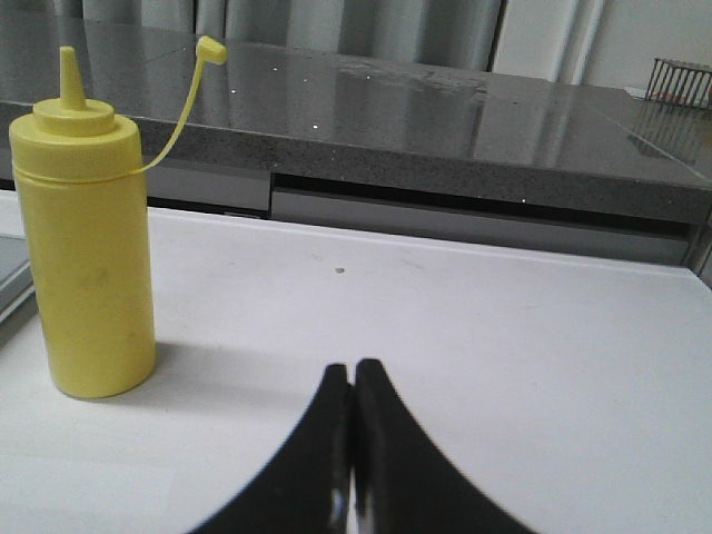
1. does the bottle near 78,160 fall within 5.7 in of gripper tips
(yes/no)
No.
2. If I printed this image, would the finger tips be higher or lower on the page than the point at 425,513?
Higher.
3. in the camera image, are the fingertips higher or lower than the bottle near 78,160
Lower.
